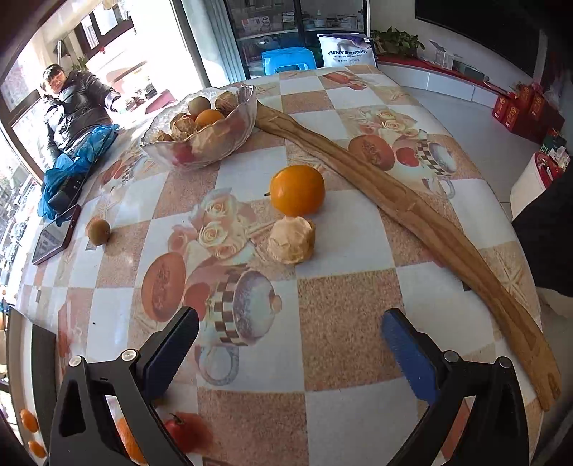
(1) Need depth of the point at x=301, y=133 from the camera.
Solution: Close to 0.190 m.
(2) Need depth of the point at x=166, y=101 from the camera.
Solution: Close to 0.796 m.
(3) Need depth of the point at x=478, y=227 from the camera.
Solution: Close to 0.122 m.
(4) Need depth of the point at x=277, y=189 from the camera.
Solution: Close to 0.134 m.
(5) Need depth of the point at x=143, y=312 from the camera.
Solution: Close to 0.130 m.
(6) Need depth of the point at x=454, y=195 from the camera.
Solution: Close to 0.138 m.
